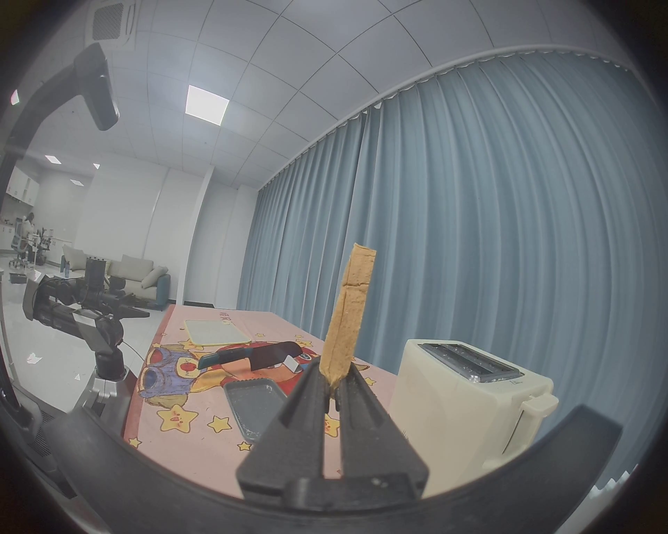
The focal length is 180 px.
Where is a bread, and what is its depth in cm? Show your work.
Location: (351, 306)
Edges: (332, 313), (362, 319)
Size in the image = √((362 − 332)² + (319 − 313)²) = 31 px
Actual size ≈ 1.4 cm
Distance from the camera = focal length × actual size ÷ size in the image = 180 × 1.4 ÷ 31 = 8.1 cm
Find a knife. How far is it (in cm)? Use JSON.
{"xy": [248, 353], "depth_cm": 36.0}
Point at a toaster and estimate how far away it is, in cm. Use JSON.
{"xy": [467, 411], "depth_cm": 11.8}
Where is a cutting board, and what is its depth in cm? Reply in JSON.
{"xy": [216, 331], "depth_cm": 55.1}
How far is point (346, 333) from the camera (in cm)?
8.0
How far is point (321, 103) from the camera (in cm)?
157.0
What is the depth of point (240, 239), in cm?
365.8
